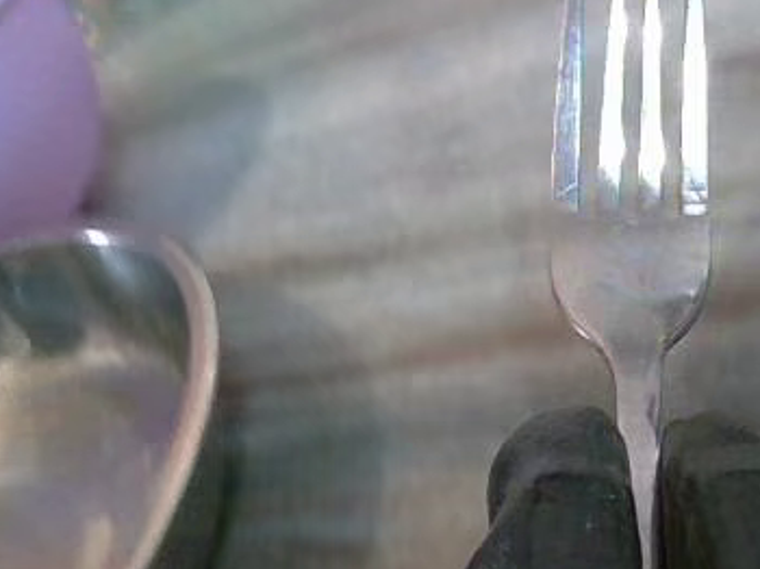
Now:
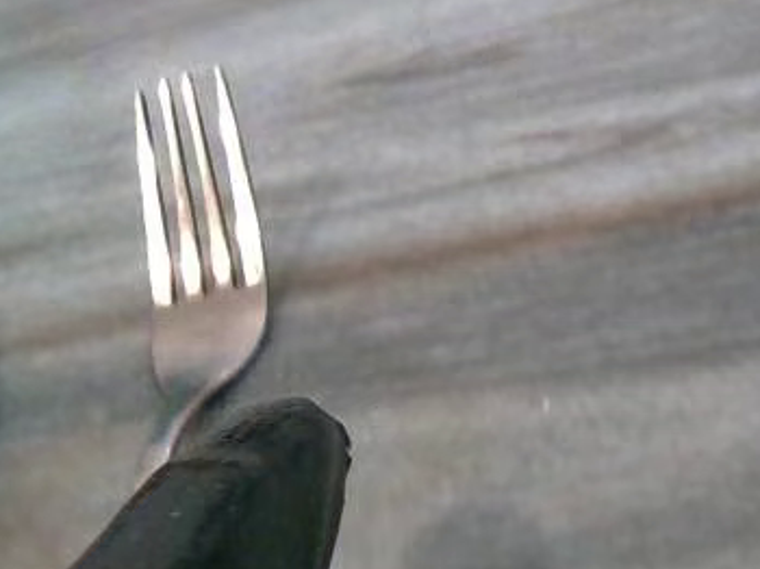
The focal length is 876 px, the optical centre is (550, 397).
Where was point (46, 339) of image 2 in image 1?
[422, 359]
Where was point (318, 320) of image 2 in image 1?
[737, 354]
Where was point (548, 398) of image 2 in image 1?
out of view
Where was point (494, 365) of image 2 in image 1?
out of view
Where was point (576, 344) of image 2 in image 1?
out of view
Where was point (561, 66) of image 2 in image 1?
out of view
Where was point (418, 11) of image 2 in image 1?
out of view
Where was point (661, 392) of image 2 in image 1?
out of view
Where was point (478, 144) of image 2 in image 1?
out of view
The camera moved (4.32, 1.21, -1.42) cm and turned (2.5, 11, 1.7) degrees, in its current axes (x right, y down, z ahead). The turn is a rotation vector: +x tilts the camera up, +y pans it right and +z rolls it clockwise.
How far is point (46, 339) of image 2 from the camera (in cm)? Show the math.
Same point in image 1: (422, 359)
Lens distortion: small
With the camera's turn undone = (422, 359) rotated by (-2.5, -11, -1.7) degrees = (243, 403)
Shift in x = 243 - 46 = 197 px
Pixels from centre = 243 - 550 = -307 px
Depth = (focal length * move right - pixels from centre * move ahead) / shift = (876 * 4.32 - (-307) * (-1.42)) / 197 = (3784.32 - 435.94) / 197 = 3348.38 / 197 = 17.0 cm
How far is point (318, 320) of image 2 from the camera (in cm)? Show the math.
Same point in image 1: (737, 354)
Lens distortion: small
With the camera's turn undone = (737, 354) rotated by (-2.5, -11, -1.7) degrees = (565, 390)
Shift in x = 565 - 318 = 247 px
Pixels from centre = 565 - 550 = 15 px
Depth = (focal length * move right - pixels from centre * move ahead) / shift = (876 * 4.32 - 15 * (-1.42)) / 247 = (3784.32 - (-21.3)) / 247 = 3805.62 / 247 = 15.4 cm
